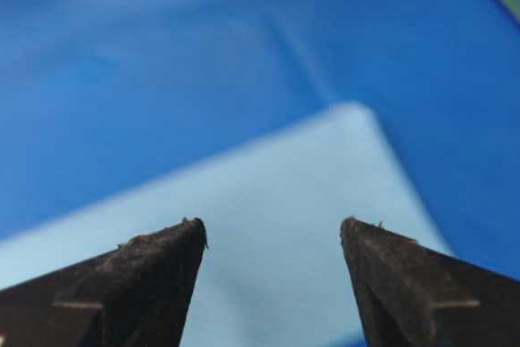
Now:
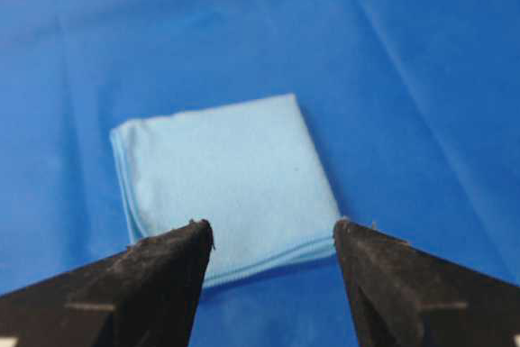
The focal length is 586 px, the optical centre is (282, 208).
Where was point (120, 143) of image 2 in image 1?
out of view
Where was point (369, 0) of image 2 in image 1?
[267, 13]
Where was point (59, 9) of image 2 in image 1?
out of view
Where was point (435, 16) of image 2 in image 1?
[348, 19]
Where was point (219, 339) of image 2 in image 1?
out of view
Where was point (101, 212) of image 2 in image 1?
out of view
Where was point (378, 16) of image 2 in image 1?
[281, 32]
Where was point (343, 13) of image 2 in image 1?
[239, 34]
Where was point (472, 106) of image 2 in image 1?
[406, 130]
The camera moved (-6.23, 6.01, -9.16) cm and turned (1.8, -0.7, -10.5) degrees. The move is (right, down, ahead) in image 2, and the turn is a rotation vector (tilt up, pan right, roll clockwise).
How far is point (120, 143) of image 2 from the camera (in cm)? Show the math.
Match in image 1: out of view, so can't triangulate
Estimated depth ≈ 44.2 cm
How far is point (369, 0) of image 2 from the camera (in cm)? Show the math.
Match in image 1: (267, 13)
Lens distortion: small
With the camera's turn undone = (267, 13) rotated by (-1.8, 0.7, 10.5) degrees = (308, 34)
Shift in x = 308 − 369 = -61 px
Pixels from centre = 308 − 282 = 26 px
Depth = (focal length × move right − pixels from centre × move ahead) ÷ shift = (586 × (-6.23) − 26 × (-9.16)) ÷ (-61) = (-3650.78 − (-238.16)) ÷ (-61) = -3412.62 ÷ (-61) = 55.9 cm
